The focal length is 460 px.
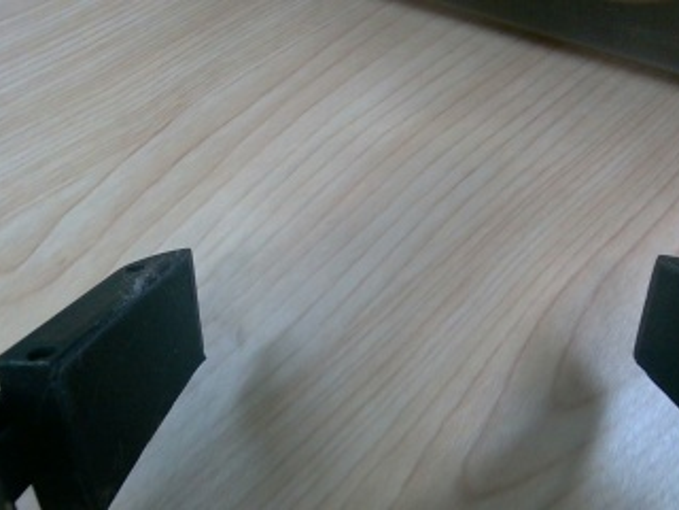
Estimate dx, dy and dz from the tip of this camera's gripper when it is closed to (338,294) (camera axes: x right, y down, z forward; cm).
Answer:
(-1.9, 0.2, 0.5)

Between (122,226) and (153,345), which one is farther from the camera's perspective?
(122,226)

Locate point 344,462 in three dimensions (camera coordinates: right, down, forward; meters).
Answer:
(0.001, 0.046, 0.101)

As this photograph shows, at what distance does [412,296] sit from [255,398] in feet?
0.147

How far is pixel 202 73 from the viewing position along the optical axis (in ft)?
0.508

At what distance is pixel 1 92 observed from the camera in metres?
0.160

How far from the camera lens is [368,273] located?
119mm

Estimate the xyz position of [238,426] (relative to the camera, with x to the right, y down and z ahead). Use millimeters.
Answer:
(-23, 39, 107)

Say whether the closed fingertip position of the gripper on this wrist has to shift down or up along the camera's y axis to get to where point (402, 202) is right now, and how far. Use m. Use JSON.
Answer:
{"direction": "up", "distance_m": 0.022}

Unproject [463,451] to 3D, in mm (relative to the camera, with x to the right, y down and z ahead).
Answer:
(27, 43, 99)

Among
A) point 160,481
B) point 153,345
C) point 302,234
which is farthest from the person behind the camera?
point 302,234

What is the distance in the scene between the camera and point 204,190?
0.444ft

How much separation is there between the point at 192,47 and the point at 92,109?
0.038 m

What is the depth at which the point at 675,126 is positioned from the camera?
0.127 m

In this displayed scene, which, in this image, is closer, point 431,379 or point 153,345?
point 153,345

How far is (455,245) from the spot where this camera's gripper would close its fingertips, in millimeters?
17

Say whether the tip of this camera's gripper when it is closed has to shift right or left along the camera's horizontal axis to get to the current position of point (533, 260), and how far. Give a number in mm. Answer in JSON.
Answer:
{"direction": "right", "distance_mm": 32}

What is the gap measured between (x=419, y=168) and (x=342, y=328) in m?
0.051

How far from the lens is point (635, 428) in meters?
0.097

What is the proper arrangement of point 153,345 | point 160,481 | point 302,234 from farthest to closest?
point 302,234 → point 160,481 → point 153,345

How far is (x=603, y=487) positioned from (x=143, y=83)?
171 mm

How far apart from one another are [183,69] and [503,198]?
0.112 m

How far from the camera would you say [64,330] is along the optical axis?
0.064 metres

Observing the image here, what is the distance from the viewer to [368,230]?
124 millimetres

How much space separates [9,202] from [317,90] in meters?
0.096

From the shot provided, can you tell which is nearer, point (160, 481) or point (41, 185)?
point (160, 481)

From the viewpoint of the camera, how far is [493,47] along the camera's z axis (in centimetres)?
14.7
